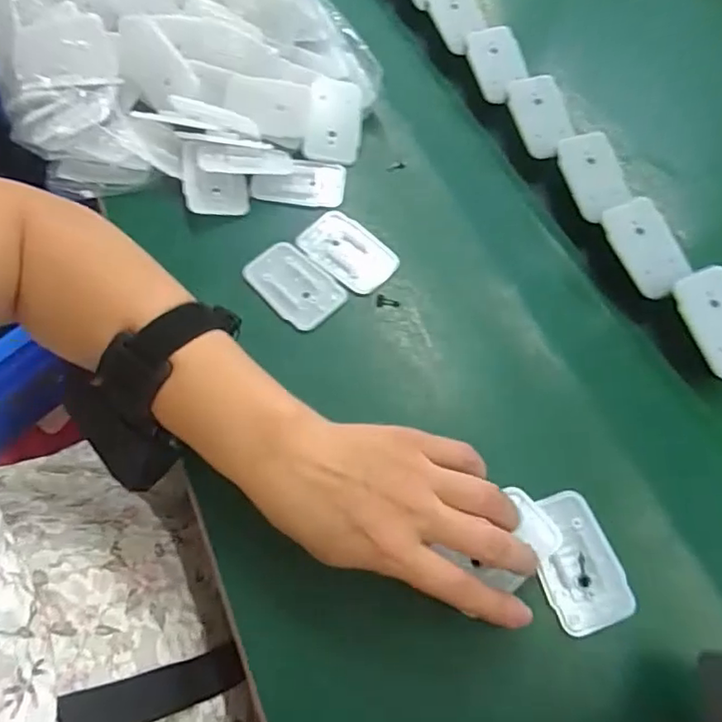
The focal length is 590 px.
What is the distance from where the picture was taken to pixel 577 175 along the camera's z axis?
426 mm

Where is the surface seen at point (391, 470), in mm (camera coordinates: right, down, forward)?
(15, 53, 290)

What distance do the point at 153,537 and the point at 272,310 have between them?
0.165 metres

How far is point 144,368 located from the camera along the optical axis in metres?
0.297

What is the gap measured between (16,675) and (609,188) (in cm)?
44.4

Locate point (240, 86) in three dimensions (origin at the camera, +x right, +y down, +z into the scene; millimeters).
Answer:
(-95, -217, 453)

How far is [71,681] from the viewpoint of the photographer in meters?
0.295

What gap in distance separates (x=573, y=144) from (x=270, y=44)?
0.815ft

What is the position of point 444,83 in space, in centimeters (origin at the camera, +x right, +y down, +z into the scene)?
(7.5, -24.6, 50.4)

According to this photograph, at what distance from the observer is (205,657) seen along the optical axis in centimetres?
35.7

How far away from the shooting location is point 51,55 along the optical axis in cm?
42.8

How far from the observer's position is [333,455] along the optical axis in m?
0.296

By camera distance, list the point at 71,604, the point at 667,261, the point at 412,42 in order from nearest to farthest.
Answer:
the point at 71,604
the point at 667,261
the point at 412,42

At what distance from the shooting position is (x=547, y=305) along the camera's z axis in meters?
0.410

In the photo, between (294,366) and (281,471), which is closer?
(281,471)

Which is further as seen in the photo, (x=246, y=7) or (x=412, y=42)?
(x=412, y=42)

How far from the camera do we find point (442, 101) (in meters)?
0.496

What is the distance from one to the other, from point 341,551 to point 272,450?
0.192 ft

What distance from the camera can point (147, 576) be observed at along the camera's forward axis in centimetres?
36.2

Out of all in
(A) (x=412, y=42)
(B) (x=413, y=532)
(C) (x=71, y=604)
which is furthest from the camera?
(A) (x=412, y=42)

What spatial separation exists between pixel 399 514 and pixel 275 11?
413mm

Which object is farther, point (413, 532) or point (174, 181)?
point (174, 181)

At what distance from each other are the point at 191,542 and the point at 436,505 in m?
0.202
